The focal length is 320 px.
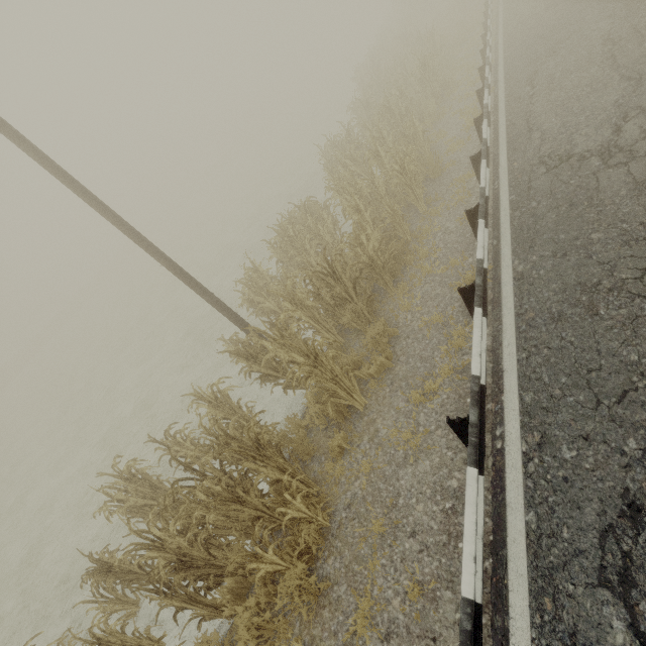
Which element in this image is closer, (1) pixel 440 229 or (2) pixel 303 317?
(2) pixel 303 317

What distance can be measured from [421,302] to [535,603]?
15.0ft

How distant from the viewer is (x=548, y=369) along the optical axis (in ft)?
13.2

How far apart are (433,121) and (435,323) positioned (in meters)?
10.4

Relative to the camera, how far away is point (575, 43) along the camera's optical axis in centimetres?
905

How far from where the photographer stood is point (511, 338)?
15.1 feet

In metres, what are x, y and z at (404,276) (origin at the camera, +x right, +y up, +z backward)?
(1.83, 1.06, -7.29)

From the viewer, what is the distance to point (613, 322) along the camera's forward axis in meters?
3.89

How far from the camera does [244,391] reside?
8891mm

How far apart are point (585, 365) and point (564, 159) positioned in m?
4.72

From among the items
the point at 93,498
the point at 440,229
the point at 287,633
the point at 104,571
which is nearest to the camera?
the point at 287,633

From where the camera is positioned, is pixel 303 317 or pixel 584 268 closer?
pixel 584 268

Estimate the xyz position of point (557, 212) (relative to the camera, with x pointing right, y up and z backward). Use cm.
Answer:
(402, 189, -554)

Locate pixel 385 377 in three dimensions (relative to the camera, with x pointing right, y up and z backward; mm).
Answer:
(1101, -958, -5730)

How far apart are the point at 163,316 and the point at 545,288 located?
65.7 ft

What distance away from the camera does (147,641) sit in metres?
4.95

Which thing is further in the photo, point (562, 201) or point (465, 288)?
point (562, 201)

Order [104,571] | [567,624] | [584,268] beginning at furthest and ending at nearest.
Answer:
[104,571] → [584,268] → [567,624]

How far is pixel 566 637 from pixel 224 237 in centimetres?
2450

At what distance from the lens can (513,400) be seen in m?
4.05

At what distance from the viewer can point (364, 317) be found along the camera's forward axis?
6.80 m

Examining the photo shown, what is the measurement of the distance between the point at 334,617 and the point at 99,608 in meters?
4.26

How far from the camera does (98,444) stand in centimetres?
1293
